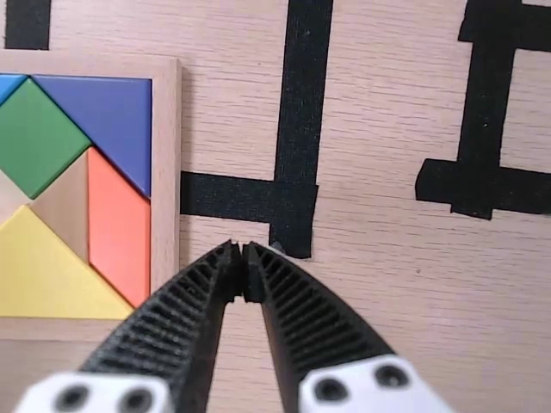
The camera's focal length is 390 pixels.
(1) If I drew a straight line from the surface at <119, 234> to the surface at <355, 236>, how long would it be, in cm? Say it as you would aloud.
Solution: Ten centimetres.
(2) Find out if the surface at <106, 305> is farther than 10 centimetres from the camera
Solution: Yes.
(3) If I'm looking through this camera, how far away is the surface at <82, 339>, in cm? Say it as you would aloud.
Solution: Seventeen centimetres.
